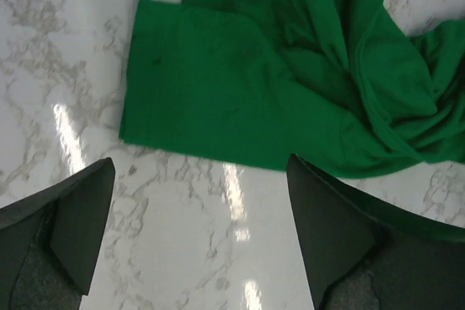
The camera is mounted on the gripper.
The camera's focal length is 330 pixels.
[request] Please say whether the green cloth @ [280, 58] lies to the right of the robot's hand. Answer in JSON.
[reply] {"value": true}
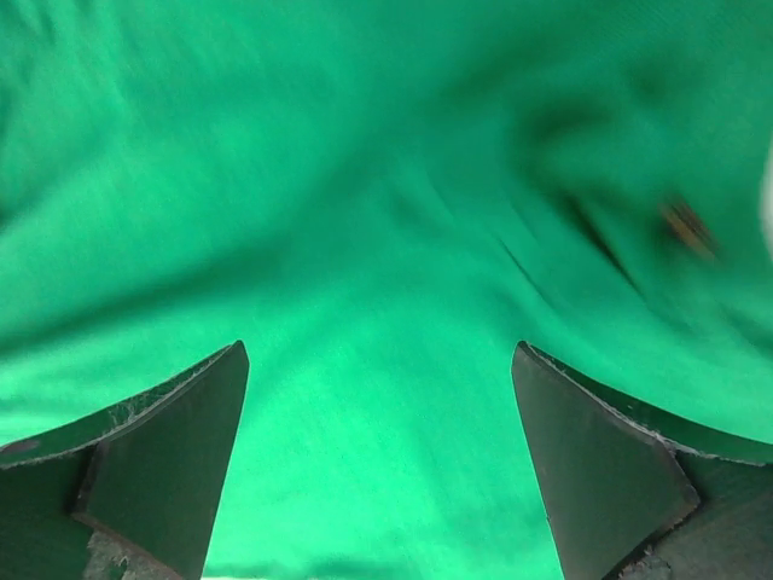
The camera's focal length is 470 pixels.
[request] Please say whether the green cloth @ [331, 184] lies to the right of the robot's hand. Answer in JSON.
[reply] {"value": false}
